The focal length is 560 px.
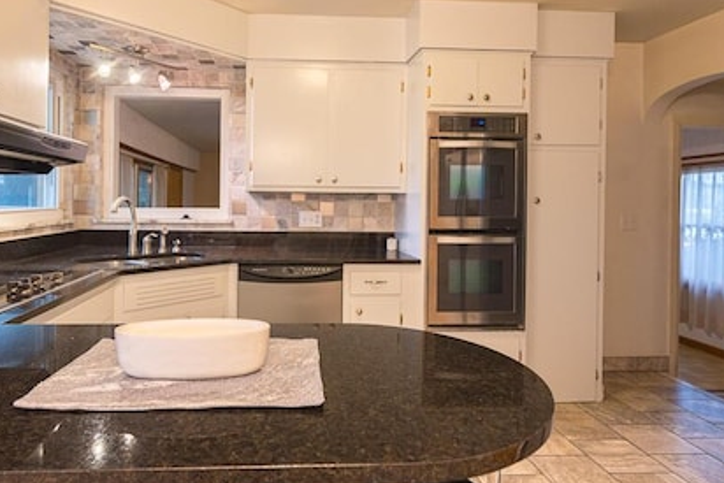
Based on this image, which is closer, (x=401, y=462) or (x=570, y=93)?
(x=401, y=462)

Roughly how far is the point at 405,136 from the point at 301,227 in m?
0.94

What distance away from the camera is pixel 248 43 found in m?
3.52

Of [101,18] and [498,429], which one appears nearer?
[498,429]

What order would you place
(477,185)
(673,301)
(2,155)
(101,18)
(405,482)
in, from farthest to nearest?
(673,301)
(477,185)
(101,18)
(2,155)
(405,482)

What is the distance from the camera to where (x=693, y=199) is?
549 centimetres

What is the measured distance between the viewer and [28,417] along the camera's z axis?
734mm

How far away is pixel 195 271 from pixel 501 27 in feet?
7.56

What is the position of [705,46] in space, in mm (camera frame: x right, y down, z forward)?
(2123, -1220, 3781)

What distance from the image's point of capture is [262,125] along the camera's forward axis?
11.8 feet

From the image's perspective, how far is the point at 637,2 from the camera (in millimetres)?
3487

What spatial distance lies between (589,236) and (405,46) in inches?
66.2

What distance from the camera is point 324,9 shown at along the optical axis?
137 inches

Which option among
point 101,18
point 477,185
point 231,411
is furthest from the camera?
point 477,185

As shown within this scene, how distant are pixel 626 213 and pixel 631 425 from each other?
5.34ft

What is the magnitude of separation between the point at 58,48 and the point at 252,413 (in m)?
3.24

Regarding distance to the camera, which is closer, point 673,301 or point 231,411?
point 231,411

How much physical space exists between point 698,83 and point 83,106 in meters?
4.09

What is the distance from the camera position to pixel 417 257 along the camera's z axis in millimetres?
3459

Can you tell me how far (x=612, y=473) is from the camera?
2.74 metres

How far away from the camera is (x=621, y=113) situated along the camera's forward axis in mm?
4297

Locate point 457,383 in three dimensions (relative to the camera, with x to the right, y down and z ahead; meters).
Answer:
(0.16, 0.25, 1.01)

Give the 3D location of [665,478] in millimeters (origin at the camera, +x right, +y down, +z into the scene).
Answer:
(1369, 1088, 2724)
